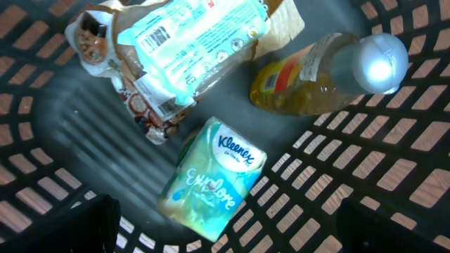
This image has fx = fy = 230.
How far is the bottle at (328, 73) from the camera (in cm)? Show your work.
Physical span ≈ 4.8 cm
Endpoints: (318, 41), (339, 109)
Apparent span = sqrt((339 - 318)^2 + (109 - 41)^2) = 71 px
Distance = focal length * physical span / apparent span = 230 * 4.8 / 71 = 15.5 cm
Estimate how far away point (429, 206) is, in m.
0.125
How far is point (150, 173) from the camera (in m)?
0.261
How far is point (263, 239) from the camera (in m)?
0.197
